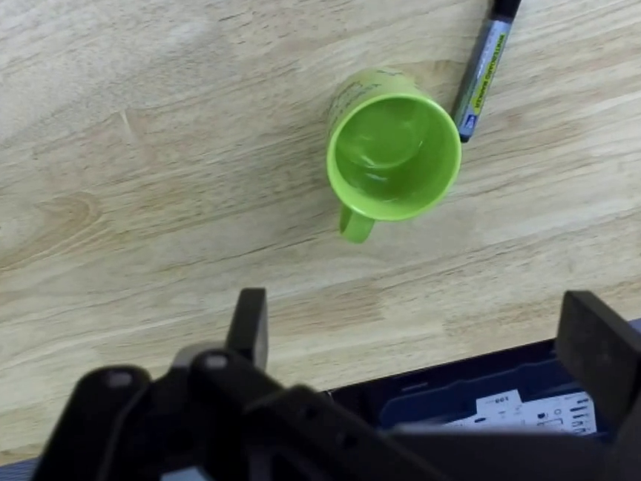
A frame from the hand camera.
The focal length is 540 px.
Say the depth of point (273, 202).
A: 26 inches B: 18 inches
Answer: B
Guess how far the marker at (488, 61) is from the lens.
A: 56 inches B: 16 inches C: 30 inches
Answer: B
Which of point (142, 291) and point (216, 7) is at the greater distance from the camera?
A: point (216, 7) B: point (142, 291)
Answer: B
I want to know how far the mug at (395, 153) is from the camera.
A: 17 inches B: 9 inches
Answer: A
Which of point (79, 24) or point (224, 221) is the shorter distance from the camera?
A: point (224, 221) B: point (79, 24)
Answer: B
